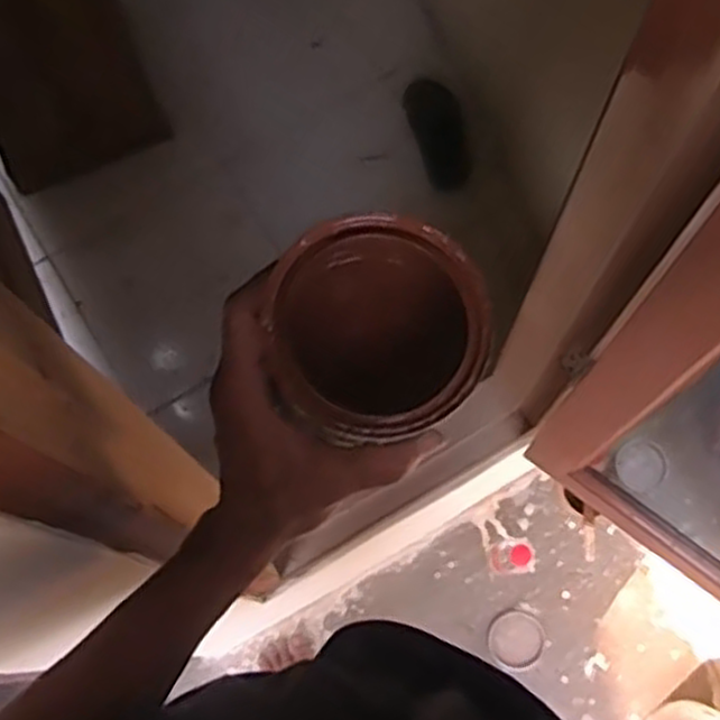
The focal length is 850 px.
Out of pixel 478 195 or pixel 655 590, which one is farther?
pixel 478 195

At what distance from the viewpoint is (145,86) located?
1.714 metres

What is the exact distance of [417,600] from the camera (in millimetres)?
1367

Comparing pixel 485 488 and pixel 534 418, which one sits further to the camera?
pixel 485 488

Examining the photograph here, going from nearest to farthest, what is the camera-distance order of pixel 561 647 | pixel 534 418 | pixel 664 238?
pixel 664 238, pixel 534 418, pixel 561 647

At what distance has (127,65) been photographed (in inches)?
65.63

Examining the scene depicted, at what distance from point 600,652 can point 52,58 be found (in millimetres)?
1417

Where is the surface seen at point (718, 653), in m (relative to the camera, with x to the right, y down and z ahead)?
(0.580, 0.474, 1.314)

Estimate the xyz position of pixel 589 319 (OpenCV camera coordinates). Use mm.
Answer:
(220, -39, 800)

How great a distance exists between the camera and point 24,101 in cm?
161.7

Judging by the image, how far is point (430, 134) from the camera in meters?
1.766

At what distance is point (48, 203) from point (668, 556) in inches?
53.31

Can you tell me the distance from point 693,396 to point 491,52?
827 mm

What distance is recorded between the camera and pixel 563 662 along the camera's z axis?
4.386 ft

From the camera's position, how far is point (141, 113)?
1.744 m

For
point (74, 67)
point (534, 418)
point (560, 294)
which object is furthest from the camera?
point (74, 67)

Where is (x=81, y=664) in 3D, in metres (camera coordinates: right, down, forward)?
(-0.151, 0.166, 0.461)

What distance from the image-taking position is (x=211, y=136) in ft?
5.832

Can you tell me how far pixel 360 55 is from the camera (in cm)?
187.1

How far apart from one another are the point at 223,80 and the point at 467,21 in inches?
20.47

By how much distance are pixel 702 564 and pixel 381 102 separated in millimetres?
1182

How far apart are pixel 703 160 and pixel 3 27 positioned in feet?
4.448

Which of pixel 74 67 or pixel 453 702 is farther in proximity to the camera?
pixel 74 67
